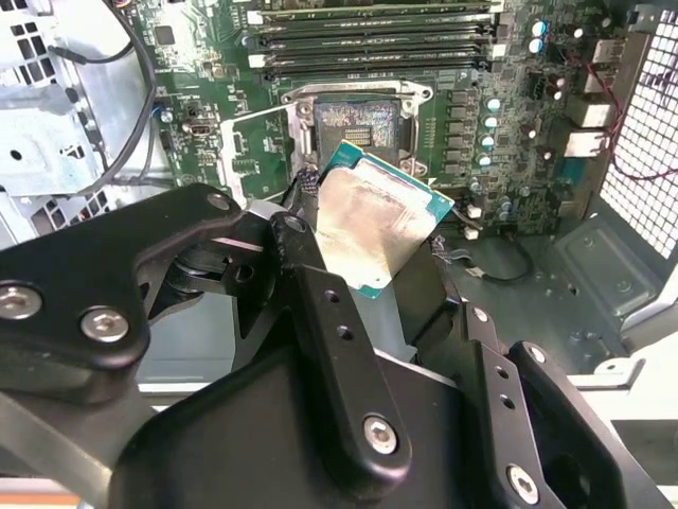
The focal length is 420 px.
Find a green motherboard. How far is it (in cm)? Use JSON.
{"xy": [456, 90], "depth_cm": 28.0}
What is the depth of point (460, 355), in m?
0.10
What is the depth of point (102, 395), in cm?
5.8
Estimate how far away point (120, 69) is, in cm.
29.0
